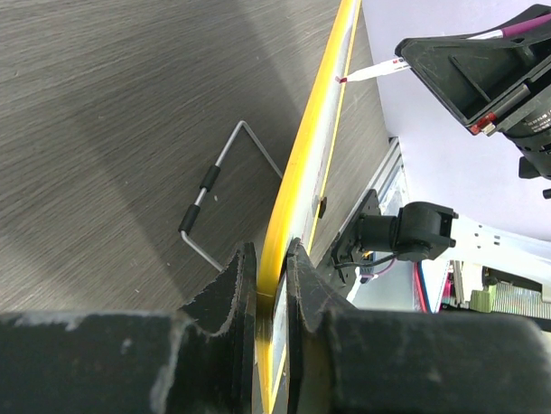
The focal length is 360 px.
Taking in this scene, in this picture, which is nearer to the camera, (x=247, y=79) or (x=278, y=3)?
(x=247, y=79)

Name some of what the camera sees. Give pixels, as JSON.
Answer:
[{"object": "wire stand", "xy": [210, 177]}]

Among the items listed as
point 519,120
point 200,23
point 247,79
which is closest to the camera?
point 519,120

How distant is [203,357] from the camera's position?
44 mm

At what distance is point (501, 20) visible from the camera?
0.587 meters

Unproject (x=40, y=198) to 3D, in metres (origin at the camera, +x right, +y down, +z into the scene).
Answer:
(-0.149, -0.005, 0.222)

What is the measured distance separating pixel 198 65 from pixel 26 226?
198mm

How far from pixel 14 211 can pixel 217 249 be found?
17.5 centimetres

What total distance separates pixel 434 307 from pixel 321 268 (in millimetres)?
666

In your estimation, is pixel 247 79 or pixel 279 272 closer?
pixel 279 272

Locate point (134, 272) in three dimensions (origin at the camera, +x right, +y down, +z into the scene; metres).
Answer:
(-0.111, 0.051, 0.277)

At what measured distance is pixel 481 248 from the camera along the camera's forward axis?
0.510 m

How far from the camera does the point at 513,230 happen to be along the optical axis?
31.58 inches

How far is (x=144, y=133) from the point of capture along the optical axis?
28.3 centimetres

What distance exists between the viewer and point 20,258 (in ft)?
0.702

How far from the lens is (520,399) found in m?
0.030

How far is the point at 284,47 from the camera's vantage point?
1.437 ft

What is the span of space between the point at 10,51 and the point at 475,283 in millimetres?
1623
